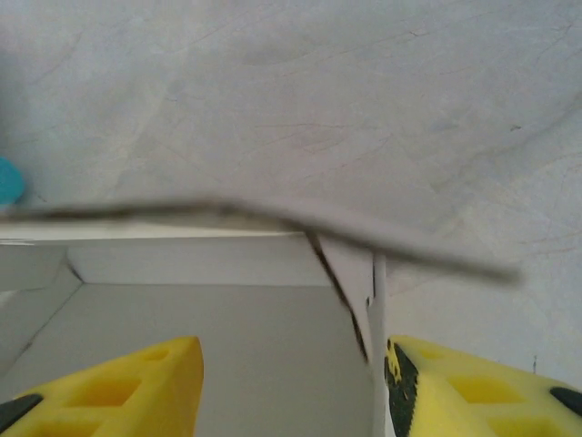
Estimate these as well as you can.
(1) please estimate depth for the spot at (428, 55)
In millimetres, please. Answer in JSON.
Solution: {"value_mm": 201}
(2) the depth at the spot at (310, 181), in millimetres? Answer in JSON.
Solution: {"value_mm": 205}
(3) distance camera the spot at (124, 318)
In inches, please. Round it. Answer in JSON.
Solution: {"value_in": 8}
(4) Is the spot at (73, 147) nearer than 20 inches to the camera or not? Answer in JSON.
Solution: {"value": true}
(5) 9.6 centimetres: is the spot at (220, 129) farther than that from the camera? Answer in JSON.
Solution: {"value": true}
